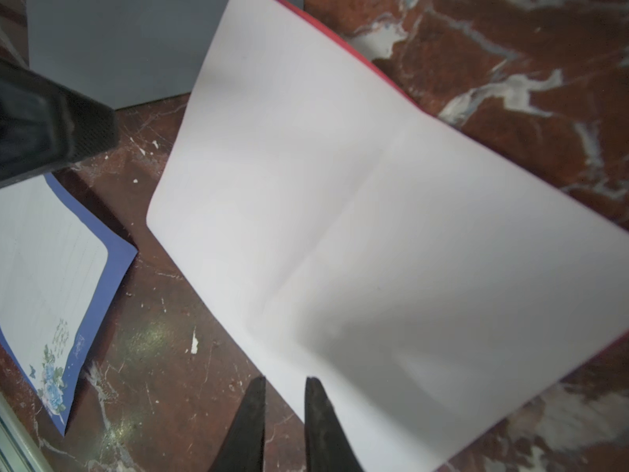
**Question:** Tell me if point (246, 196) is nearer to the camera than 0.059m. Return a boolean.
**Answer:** False

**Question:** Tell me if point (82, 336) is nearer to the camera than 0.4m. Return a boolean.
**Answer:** True

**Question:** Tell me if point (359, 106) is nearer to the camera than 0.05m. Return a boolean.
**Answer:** False

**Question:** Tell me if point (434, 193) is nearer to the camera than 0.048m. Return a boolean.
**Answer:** False

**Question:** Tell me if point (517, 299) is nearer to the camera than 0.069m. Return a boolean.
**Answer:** False

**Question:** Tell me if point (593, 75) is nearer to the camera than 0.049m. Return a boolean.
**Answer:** False

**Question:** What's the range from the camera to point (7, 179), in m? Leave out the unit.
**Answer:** 0.052

